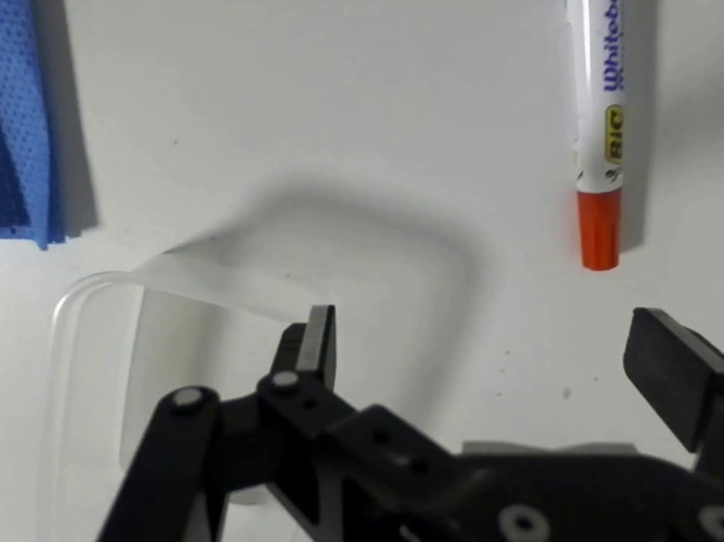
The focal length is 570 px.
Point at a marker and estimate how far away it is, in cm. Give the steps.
Pixel: (602, 157)
Edge pixels: (578, 124), (624, 124)
Apparent size = 624 - 578 = 46 px
Actual size ≈ 1.7 cm
Distance from the camera = focal length * actual size / apparent size = 570 * 1.7 / 46 = 21.1 cm
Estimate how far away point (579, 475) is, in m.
0.095
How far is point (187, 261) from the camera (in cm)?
26.2
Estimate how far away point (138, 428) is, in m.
0.299
